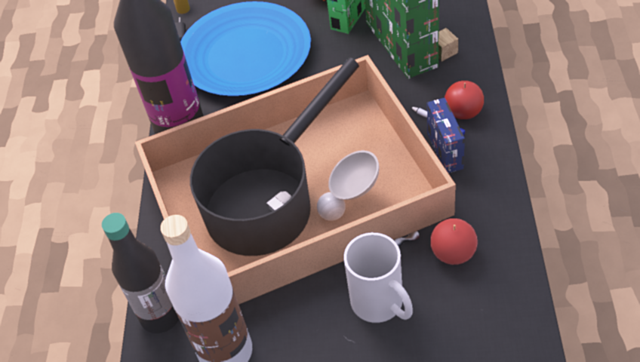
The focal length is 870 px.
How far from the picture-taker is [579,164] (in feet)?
7.41

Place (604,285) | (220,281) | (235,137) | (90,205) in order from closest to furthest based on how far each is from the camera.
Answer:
1. (220,281)
2. (235,137)
3. (604,285)
4. (90,205)

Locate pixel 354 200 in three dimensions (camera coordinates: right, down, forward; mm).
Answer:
(53, 31, 1326)

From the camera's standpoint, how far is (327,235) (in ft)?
3.95

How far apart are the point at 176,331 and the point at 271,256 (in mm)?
175

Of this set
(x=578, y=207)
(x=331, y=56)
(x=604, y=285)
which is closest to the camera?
(x=331, y=56)

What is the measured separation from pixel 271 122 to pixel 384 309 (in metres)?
0.41

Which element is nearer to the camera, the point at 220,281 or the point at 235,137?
the point at 220,281

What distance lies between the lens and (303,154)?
54.87 inches

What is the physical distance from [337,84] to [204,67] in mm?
318

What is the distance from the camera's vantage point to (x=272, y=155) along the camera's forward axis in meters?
1.35

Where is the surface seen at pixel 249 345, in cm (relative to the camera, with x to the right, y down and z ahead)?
(-9.6, 22.3, 117.5)

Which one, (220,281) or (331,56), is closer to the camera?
(220,281)

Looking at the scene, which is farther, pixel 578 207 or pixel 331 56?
pixel 578 207

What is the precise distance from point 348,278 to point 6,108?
1.79 m

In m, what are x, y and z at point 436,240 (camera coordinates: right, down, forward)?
(0.163, 0.083, 1.212)

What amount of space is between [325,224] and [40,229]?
1.26 metres

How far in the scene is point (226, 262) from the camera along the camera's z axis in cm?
128.1

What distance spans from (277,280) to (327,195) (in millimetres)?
150

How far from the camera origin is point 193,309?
1031mm

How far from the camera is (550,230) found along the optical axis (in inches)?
84.36

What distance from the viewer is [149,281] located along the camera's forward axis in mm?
1126

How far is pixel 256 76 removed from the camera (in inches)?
59.53
